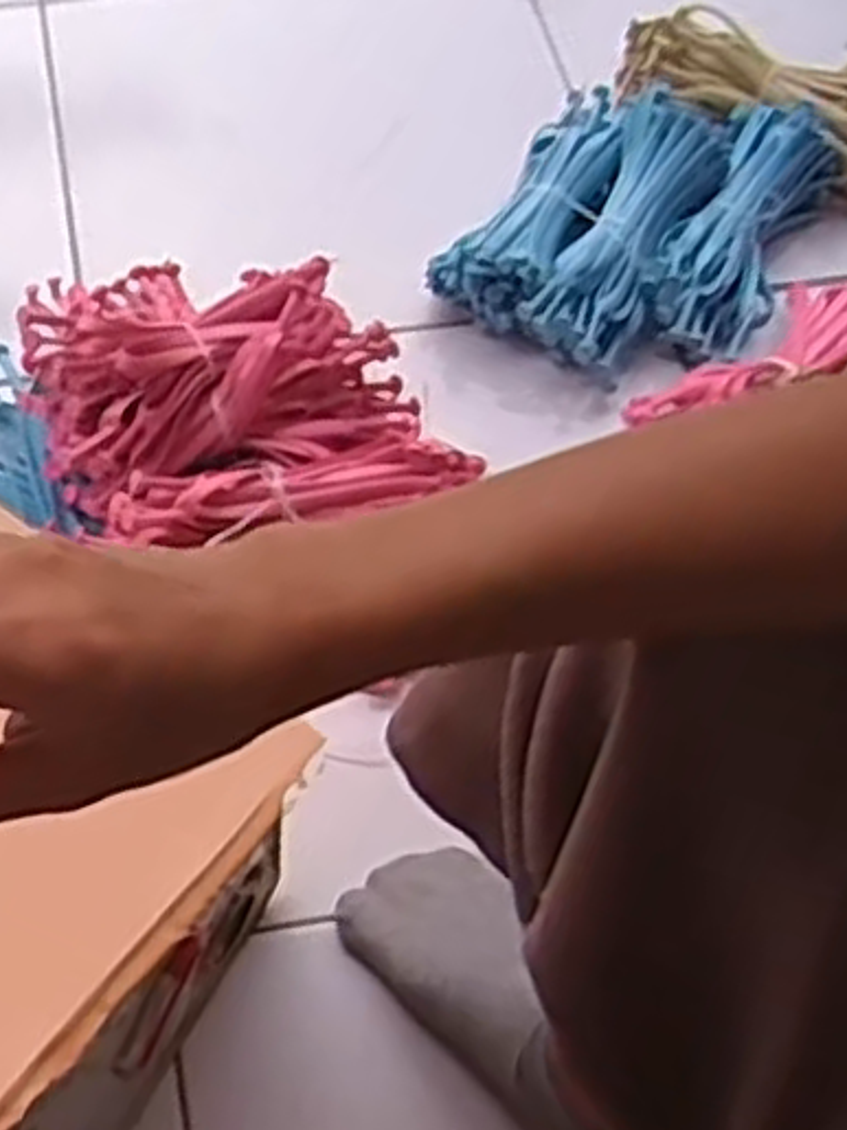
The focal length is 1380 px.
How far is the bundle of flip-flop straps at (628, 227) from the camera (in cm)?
93.5
